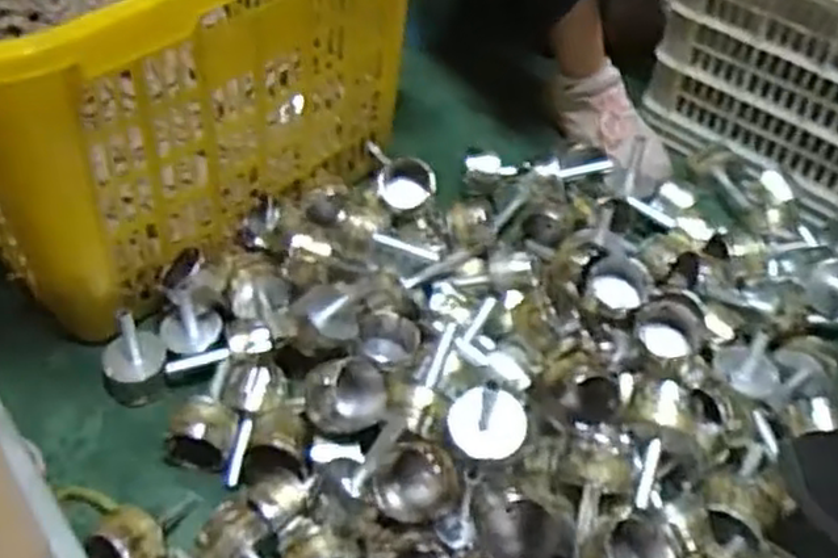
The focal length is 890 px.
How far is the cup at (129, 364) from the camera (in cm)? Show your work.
Edge pixels: (129, 311), (129, 406)
Physical size: about 9.5 cm
Size in the image = 406 - 311 = 95 px
Depth = focal length * physical size / size in the image = 890 * 9.5 / 95 = 89.0 cm
